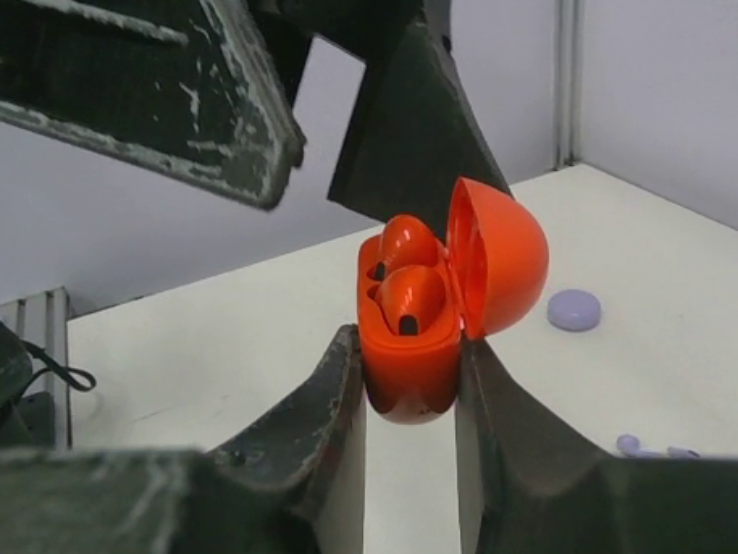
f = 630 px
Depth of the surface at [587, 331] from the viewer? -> Approx. 563 mm
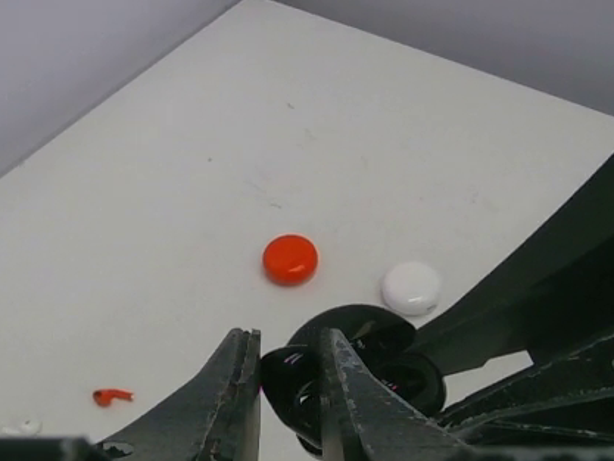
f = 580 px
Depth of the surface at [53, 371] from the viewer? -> Approx. 472 mm
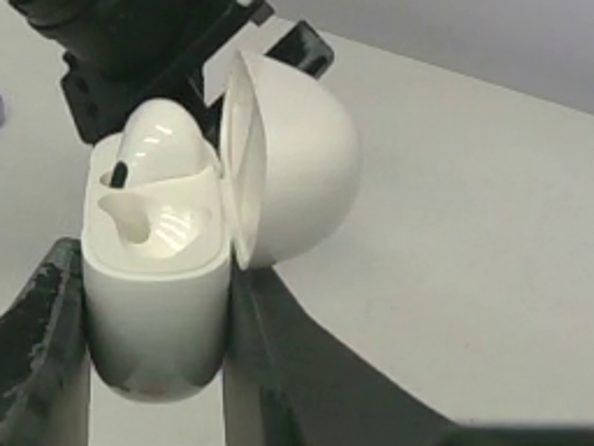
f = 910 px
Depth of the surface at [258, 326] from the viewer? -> Approx. 108 mm
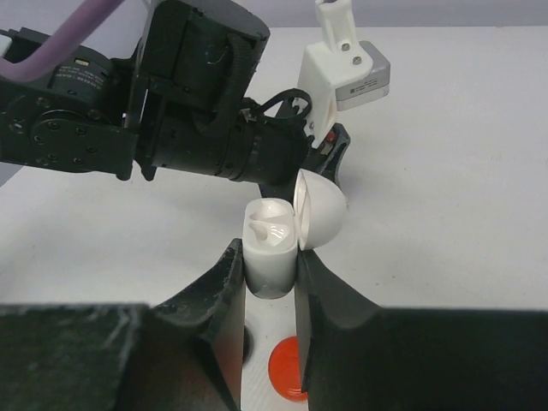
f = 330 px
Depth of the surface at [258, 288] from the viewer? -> Approx. 126 mm
